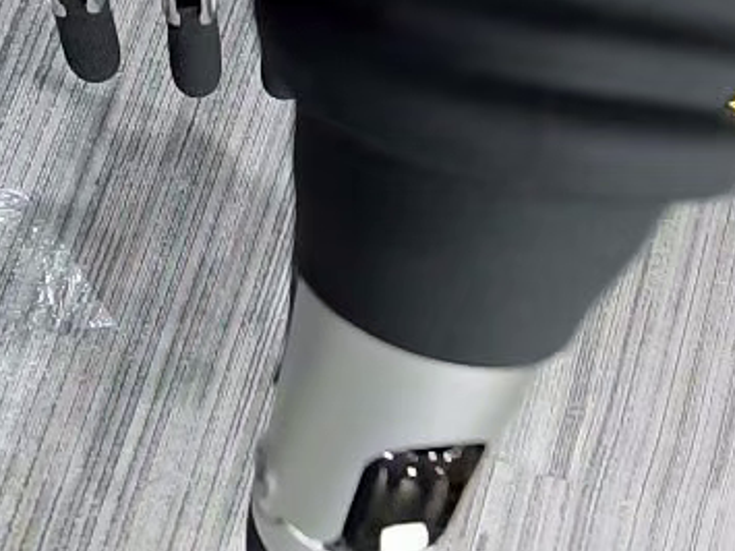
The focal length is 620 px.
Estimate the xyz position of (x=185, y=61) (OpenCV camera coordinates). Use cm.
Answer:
(-5.1, -6.1, 16.9)

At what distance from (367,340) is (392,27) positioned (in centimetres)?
4.1

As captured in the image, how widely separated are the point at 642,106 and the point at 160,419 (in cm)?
59.5

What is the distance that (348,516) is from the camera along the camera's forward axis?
0.112 m

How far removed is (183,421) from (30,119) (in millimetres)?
322

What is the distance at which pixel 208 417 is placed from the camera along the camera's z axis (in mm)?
608

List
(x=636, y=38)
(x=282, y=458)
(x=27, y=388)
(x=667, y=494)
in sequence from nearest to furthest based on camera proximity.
1. (x=636, y=38)
2. (x=282, y=458)
3. (x=27, y=388)
4. (x=667, y=494)

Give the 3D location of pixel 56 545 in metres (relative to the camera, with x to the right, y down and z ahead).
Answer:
(-0.288, 0.251, 0.560)

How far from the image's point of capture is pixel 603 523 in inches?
31.73

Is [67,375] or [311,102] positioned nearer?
[311,102]

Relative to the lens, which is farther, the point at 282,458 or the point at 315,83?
the point at 282,458

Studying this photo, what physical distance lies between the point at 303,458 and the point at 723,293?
35.26 inches

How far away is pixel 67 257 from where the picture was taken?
21.45 inches

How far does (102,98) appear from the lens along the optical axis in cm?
55.5

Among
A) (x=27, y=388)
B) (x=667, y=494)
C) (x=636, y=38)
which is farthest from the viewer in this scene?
(x=667, y=494)

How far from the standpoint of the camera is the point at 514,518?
757 millimetres

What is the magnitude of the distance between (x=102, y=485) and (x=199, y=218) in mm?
270

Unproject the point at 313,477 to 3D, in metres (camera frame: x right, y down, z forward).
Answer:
(-0.009, 0.034, 0.108)

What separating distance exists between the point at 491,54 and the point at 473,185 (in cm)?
1.3

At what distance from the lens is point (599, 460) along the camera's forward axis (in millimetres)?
799

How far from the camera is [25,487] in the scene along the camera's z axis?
546 mm

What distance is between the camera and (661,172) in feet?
0.212
